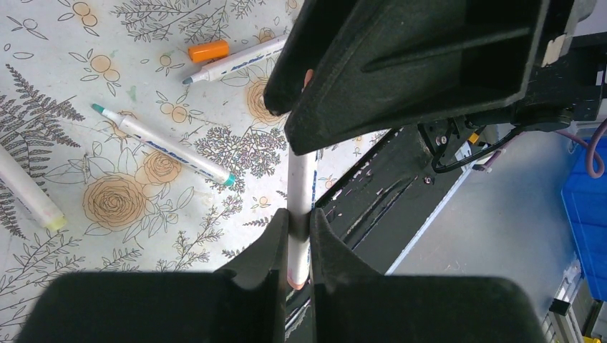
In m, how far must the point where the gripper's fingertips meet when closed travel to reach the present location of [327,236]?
0.046

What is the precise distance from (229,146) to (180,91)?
59mm

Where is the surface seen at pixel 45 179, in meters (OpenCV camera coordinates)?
(-0.172, 0.003, 0.203)

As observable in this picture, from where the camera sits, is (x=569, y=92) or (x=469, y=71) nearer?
(x=469, y=71)

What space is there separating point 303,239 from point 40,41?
8.47 inches

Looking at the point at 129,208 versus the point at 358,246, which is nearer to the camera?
the point at 129,208

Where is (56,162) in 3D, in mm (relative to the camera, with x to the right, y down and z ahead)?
(-167, -8, 205)

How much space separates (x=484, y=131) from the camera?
1.498ft

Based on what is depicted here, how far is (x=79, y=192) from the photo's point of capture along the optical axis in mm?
212

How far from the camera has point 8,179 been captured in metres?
0.187

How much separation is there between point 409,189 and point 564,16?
0.946 feet

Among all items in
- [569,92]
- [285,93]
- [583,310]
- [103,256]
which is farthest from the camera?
[583,310]

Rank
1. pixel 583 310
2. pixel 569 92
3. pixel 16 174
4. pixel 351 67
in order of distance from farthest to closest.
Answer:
1. pixel 583 310
2. pixel 569 92
3. pixel 16 174
4. pixel 351 67

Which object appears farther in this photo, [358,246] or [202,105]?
[358,246]

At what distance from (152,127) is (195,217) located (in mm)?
78

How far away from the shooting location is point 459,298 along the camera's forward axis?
3.3 centimetres

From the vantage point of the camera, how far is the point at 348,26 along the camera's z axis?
0.090 metres

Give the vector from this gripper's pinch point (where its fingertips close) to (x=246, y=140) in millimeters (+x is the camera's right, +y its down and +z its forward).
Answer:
(-49, -49, 123)

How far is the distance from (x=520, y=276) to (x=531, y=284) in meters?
0.048

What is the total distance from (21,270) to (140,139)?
11.2 centimetres

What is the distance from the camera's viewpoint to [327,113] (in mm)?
102

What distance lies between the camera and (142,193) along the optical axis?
0.232 meters

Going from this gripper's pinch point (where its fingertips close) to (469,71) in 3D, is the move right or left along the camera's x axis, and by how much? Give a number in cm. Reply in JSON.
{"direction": "right", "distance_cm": 6.1}

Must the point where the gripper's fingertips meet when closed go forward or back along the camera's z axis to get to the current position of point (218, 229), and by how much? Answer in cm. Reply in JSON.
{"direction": "forward", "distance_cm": 11.3}

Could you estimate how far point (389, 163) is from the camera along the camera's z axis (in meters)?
0.359

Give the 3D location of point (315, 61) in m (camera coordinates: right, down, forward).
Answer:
(0.004, -0.045, 0.122)

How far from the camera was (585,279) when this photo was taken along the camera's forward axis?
674 mm
